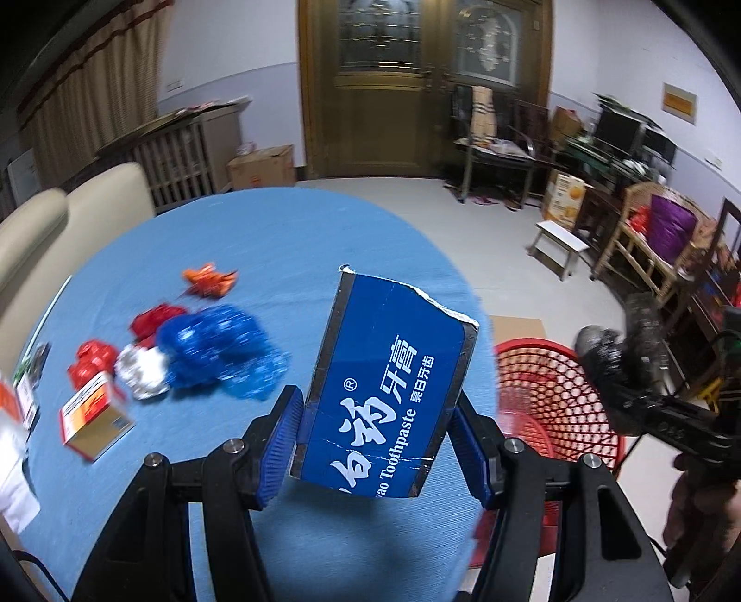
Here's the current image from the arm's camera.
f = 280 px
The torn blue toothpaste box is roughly 0.054 metres across.
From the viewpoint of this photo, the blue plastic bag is 0.215 metres away.
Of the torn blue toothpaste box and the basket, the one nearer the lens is the torn blue toothpaste box.
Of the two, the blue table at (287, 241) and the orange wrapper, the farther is the blue table.
